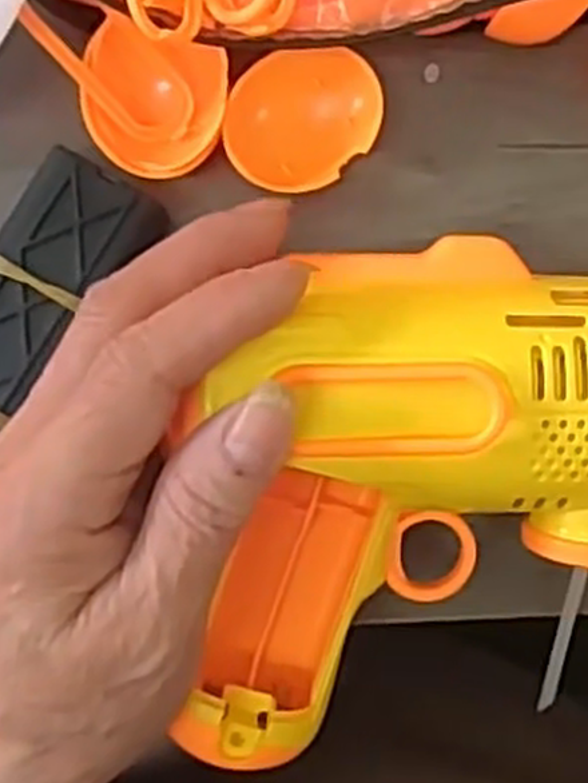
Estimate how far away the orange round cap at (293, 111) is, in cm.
27.7
